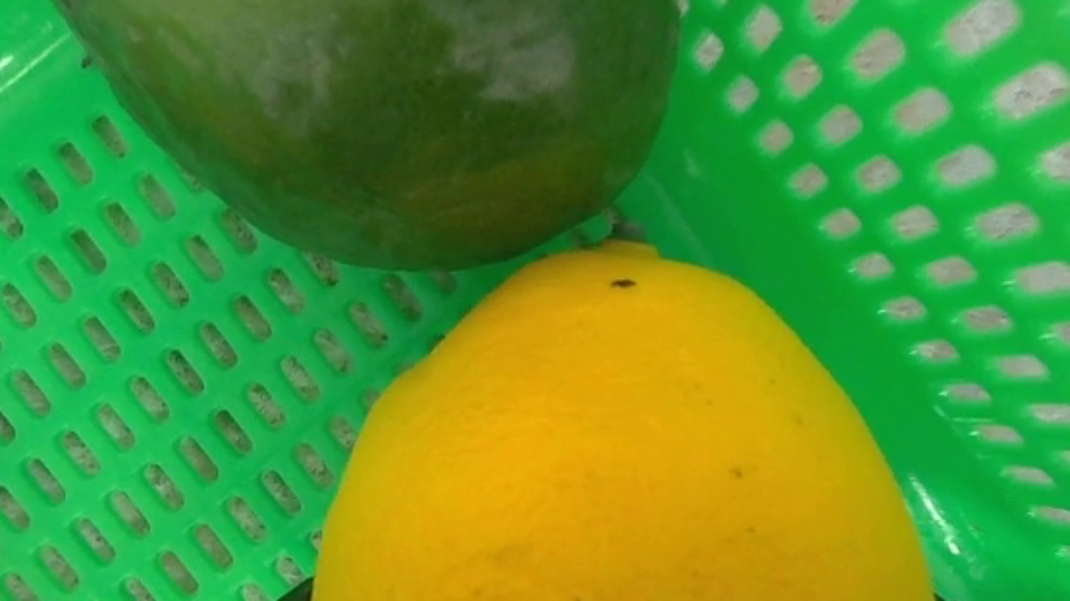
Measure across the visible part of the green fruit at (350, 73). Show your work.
Physical span ≈ 5.5 cm
Edge pixels: (107, 73), (671, 73)
Apparent span = 671 - 107 = 564 px
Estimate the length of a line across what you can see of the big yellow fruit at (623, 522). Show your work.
Physical span ≈ 6.0 cm
Edge pixels: (326, 522), (910, 522)
Apparent span = 910 - 326 = 584 px
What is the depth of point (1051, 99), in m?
0.06
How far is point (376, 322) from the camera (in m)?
0.11
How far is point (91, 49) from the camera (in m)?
0.07
